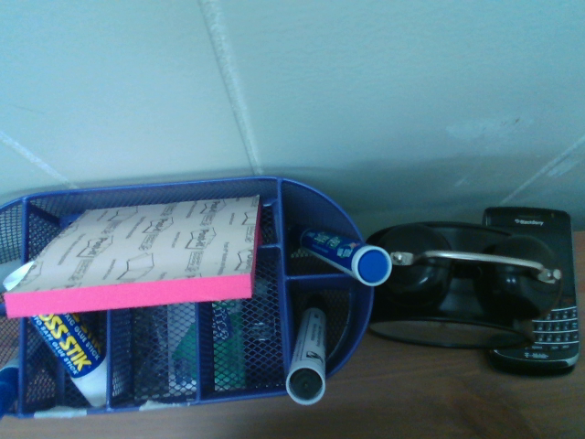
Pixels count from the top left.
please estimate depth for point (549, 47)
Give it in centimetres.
21.0cm
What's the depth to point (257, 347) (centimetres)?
34.5cm
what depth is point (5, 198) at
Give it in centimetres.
30.0cm
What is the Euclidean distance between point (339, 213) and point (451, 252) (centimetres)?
6.2cm
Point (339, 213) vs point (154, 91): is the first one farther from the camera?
yes
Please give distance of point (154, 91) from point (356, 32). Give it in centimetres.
7.8cm
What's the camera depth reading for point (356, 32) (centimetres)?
18.8cm
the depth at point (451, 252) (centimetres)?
25.9cm
